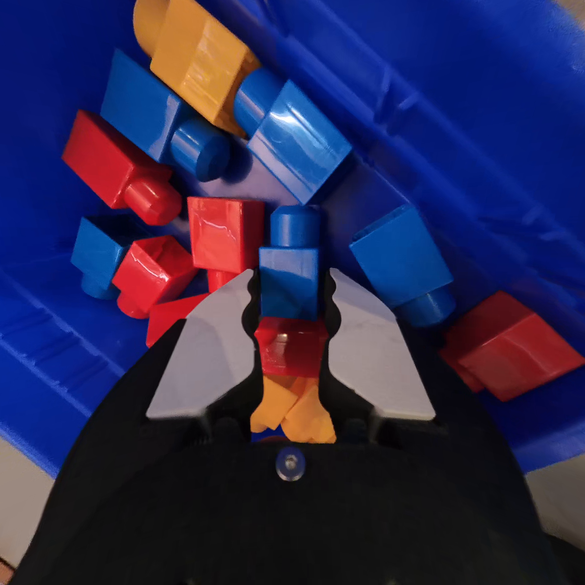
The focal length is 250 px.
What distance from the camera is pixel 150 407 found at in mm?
63

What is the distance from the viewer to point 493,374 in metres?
0.116

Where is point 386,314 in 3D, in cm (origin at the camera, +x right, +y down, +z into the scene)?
(3.6, 0.9, 9.4)

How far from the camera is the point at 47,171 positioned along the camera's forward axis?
139 millimetres

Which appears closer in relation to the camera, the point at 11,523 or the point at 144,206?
the point at 144,206

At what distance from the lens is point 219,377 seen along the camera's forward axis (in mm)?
70

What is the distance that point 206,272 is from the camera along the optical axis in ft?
0.583

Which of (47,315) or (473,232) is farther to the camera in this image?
(47,315)

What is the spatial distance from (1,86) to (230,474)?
0.174 meters

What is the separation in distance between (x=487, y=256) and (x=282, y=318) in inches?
4.06

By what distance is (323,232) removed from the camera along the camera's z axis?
0.481ft

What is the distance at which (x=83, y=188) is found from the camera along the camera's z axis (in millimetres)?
161

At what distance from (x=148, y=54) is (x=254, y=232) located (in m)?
0.094

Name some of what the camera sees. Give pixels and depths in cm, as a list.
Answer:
- blue block (288,281): 12.5 cm
- red block (291,345): 14.0 cm

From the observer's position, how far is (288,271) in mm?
123

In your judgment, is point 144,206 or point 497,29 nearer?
point 497,29

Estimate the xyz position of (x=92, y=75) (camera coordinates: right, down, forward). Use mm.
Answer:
(-100, -108, 122)

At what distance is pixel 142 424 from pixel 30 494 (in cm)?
82.5
